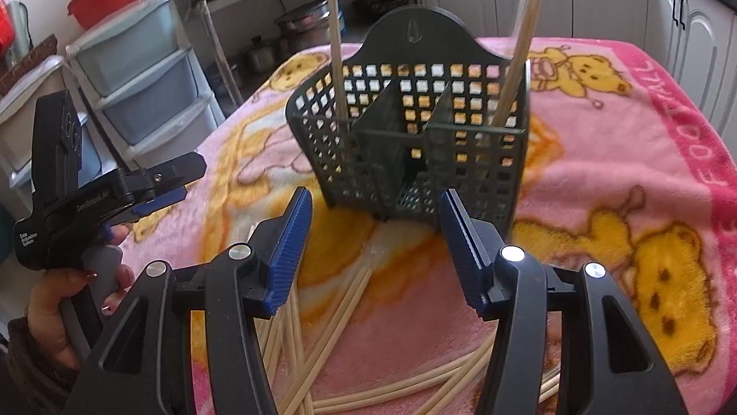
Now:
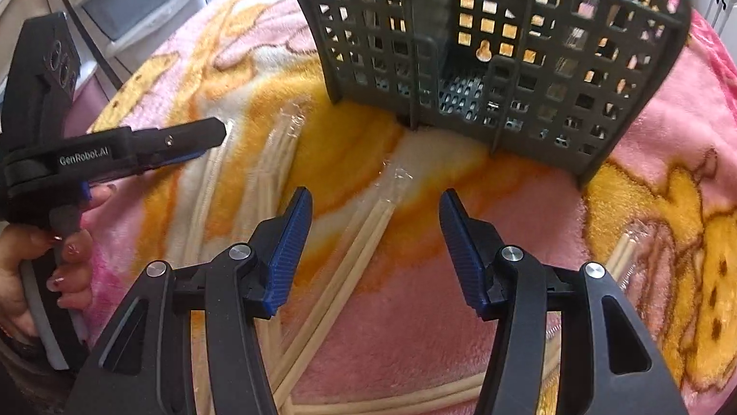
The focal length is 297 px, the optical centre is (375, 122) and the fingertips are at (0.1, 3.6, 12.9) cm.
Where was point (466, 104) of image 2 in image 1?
[420, 200]
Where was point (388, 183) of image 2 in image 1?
[367, 256]
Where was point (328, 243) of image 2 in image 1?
[329, 296]
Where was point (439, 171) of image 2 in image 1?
[401, 245]
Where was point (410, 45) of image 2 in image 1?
[369, 171]
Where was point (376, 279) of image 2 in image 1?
[362, 314]
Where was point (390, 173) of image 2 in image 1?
[368, 250]
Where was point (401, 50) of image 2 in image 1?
[366, 173]
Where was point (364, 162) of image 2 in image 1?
[352, 246]
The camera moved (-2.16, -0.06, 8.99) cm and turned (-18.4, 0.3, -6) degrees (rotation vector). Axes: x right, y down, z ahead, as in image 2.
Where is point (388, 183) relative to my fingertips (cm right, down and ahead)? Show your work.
Same point in image 1: (367, 256)
Lens distortion: too large to triangulate
Depth by eye ≈ 15.5 cm
Right of the camera = (x - centre x) × depth / focal length = (388 - 375) × 15.5 / 297 = 0.7 cm
Down from the camera = (y - centre y) × depth / focal length = (183 - 122) × 15.5 / 297 = 3.2 cm
Offset = (right, down, depth) - fingertips = (0.7, 3.2, 15.5) - (0.1, 3.6, 12.9) = (0.6, -0.4, 2.6) cm
Would closing now pinch that exact spot? no
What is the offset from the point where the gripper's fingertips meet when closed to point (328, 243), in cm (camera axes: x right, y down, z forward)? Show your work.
Same point in image 1: (329, 296)
Lens distortion: too large to triangulate
Depth by eye ≈ 13.7 cm
Right of the camera ≈ -2.3 cm
Down from the camera ≈ 6.0 cm
Offset = (right, down, depth) - fingertips = (-2.3, 6.0, 13.7) - (0.1, 3.6, 12.9) = (-2.4, 2.4, 0.8) cm
Would closing now pinch that exact spot? no
